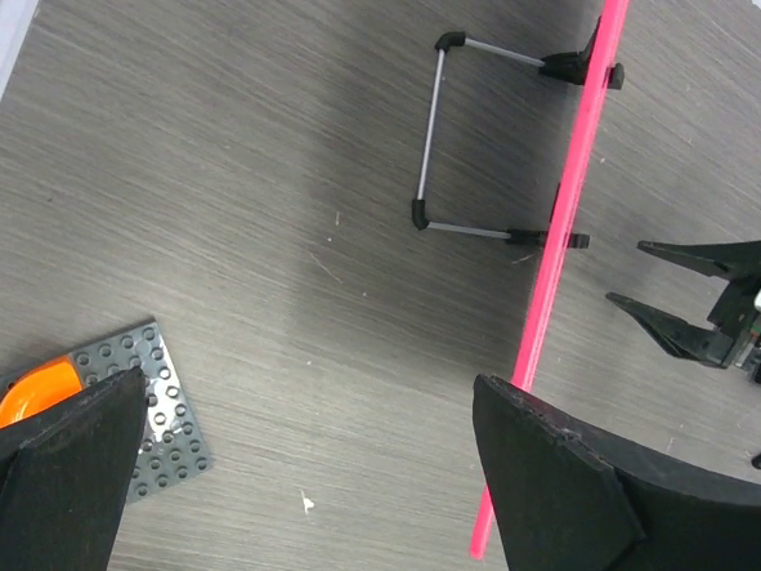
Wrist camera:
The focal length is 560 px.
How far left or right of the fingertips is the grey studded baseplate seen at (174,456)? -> 106 millimetres to the left
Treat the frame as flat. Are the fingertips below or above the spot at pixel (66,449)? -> above
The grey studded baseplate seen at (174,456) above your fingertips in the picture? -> no
